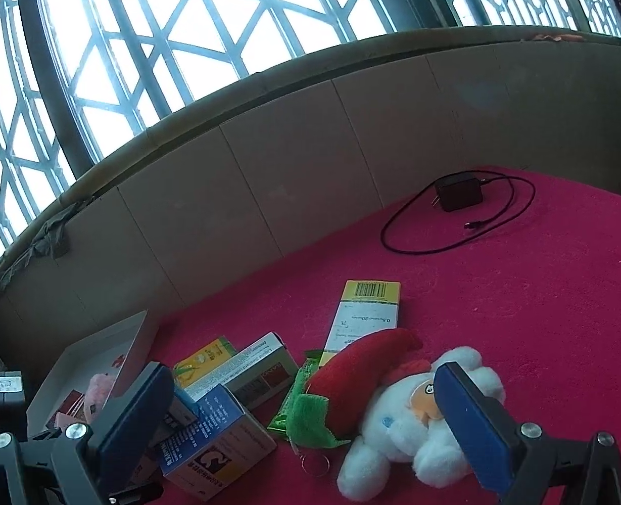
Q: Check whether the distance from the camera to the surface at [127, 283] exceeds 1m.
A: no
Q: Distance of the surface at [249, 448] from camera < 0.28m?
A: yes
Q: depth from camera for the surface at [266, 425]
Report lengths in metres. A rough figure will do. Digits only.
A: 0.24
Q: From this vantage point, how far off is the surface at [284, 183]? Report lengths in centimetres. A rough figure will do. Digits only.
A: 50
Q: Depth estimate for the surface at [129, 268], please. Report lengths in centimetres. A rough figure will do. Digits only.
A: 49
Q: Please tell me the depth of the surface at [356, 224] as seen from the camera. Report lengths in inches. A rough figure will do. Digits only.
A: 21
